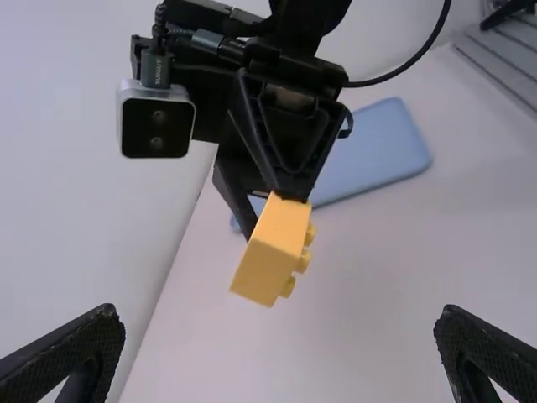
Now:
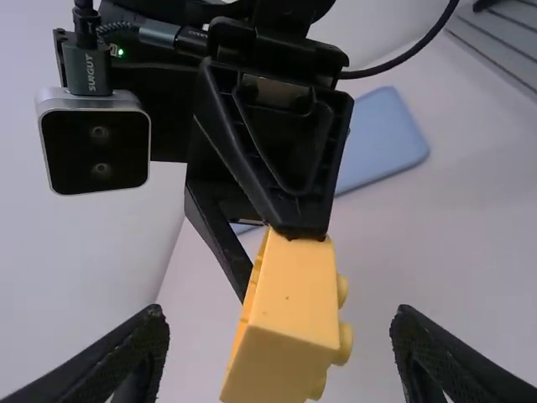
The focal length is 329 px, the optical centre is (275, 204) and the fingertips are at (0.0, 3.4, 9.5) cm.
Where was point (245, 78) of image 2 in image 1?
[267, 87]
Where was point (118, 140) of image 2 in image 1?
[171, 122]
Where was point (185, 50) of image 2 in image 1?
[224, 56]
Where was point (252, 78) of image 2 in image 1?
[273, 88]
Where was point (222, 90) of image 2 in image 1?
[250, 95]
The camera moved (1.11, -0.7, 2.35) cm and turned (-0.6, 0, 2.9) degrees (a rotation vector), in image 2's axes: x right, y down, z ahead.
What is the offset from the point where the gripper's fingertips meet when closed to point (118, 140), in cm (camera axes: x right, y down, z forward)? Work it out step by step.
Same point in image 1: (171, 122)
Lens distortion: small
Without the rotation = (171, 122) rotated by (0.6, 0, -2.9) degrees = (167, 124)
Parallax in x = 167 - 118 = 49 px
Pixels from centre = 167 - 275 = -108 px
Depth = (focal length * move right - pixels from centre * move ahead) / parallax = (329 * 1.11 - (-108) * 2.35) / 49 = (365.19 - (-253.8)) / 49 = 618.99 / 49 = 12.6 cm
Right of the camera = (x - centre x) * depth / focal length = (118 - 275) * 12.6 / 329 = -6.0 cm
Down from the camera = (y - centre y) * depth / focal length = (140 - 204) * 12.6 / 329 = -2.5 cm
From the fingertips = (right, down, depth) - fingertips = (-6.0, -2.5, 12.6) - (0.0, 3.4, 9.5) = (-6.0, -5.9, 3.1) cm
Is that point where the fingertips would close? no
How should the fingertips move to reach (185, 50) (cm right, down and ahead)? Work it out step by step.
Same point in image 1: (224, 56)
Lens distortion: small
Without the rotation = (224, 56) rotated by (0.6, 0, -2.9) degrees = (216, 55)
Parallax in x = 216 - 185 = 31 px
Pixels from centre = 216 - 275 = -59 px
Depth = (focal length * move right - pixels from centre * move ahead) / parallax = (329 * 1.11 - (-59) * 2.35) / 31 = (365.19 - (-138.65)) / 31 = 503.84 / 31 = 16.3 cm
Right of the camera = (x - centre x) * depth / focal length = (185 - 275) * 16.3 / 329 = -4.5 cm
Down from the camera = (y - centre y) * depth / focal length = (50 - 204) * 16.3 / 329 = -7.6 cm
From the fingertips = (right, down, depth) - fingertips = (-4.5, -7.6, 16.3) - (0.0, 3.4, 9.5) = (-4.5, -11.0, 6.8) cm
Is that point where the fingertips would close? no
